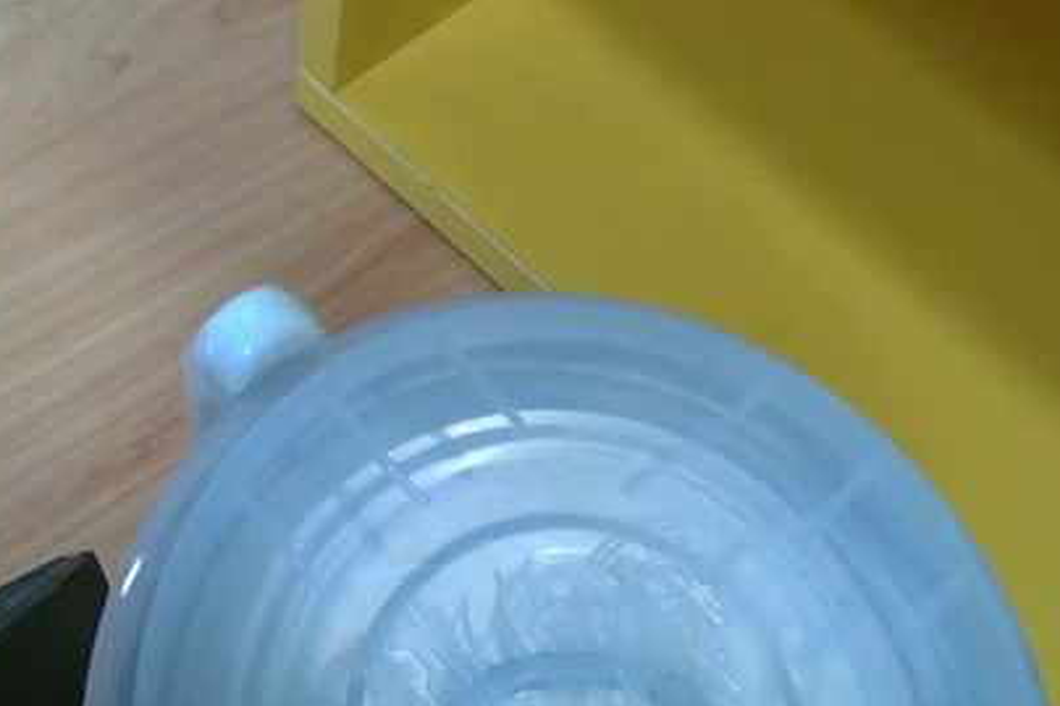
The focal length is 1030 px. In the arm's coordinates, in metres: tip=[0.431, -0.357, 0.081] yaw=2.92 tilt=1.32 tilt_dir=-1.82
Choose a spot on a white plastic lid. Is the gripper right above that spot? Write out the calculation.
White plastic lid: pixel (560, 688)
Spot straight below the gripper: (399, 596)
Gap right in the image ≈ 0.005 m
Gap up in the image ≈ -0.030 m
Image right, in the arm's axes = (cos(yaw), sin(yaw)) = (cos(2.92), sin(2.92)) = (-0.976, 0.220)
Image up, in the arm's axes = (-sin(yaw), cos(yaw)) = (-0.220, -0.976)
Move = gap right × image right + gap up × image up = 0.005 × (-0.976, 0.220) + (-0.030) × (-0.220, -0.976) = (0.002, 0.030) m
New position = tip + move = (0.431, -0.357) + (0.002, 0.030) = (0.433, -0.327) m
Distance to move = √(0.002² + 0.030²) = 0.030 m
Lined up (within 0.02 m)? 0.030 ≥ 0.02, so no
